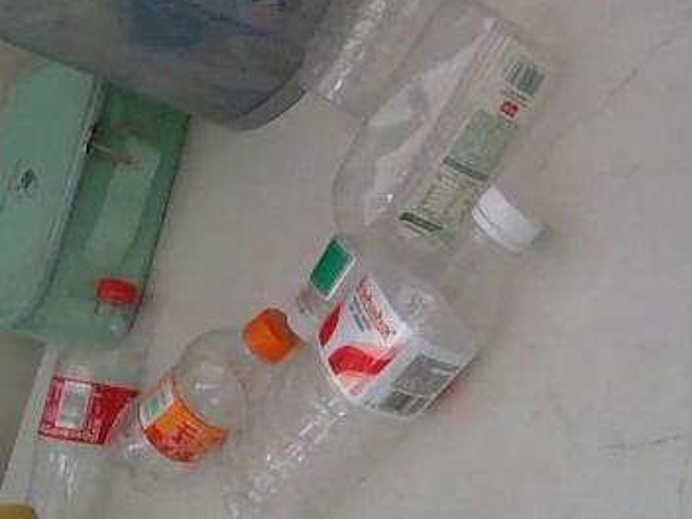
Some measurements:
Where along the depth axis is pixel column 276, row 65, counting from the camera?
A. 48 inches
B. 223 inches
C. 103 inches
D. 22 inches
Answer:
D
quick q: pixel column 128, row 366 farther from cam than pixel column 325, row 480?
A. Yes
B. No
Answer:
A
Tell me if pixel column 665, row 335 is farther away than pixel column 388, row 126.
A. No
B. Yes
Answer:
A
